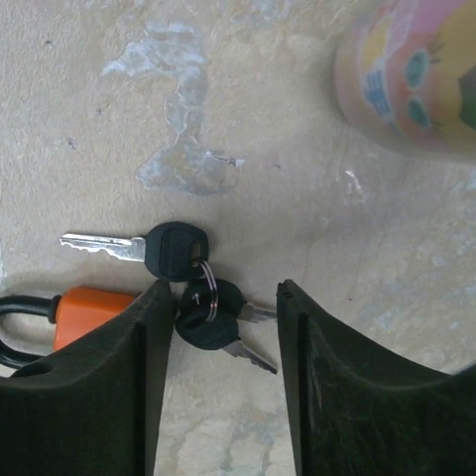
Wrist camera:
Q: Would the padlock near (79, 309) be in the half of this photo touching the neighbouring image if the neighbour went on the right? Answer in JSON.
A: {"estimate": "no"}
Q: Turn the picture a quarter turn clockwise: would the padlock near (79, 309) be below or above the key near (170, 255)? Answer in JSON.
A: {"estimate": "above"}
